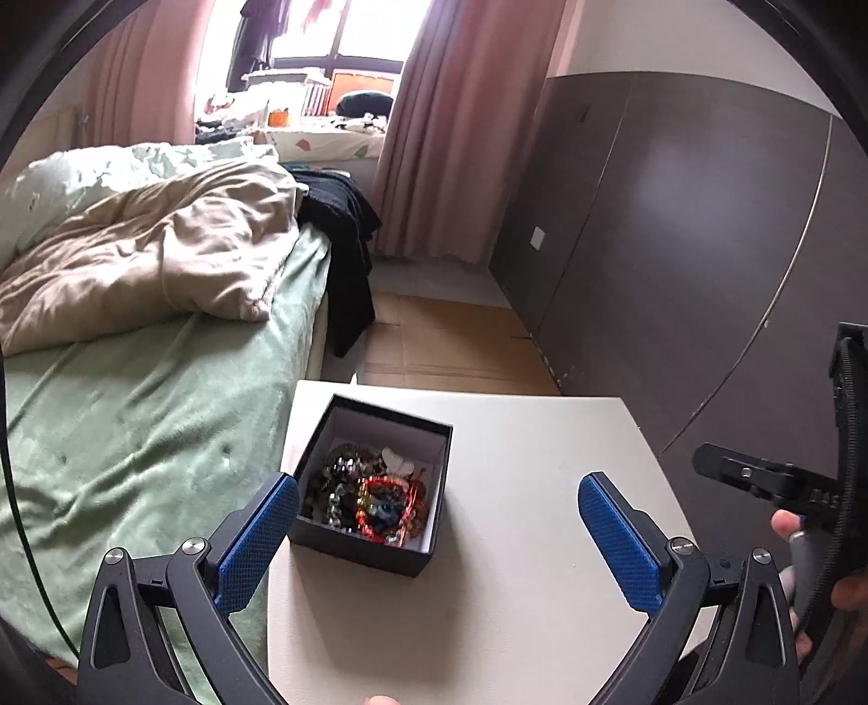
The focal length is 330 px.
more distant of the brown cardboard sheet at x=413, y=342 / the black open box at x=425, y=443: The brown cardboard sheet
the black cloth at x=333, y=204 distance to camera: 0.755 meters
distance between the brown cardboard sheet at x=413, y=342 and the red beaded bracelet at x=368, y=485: 0.985 meters
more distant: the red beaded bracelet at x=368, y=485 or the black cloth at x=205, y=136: The black cloth
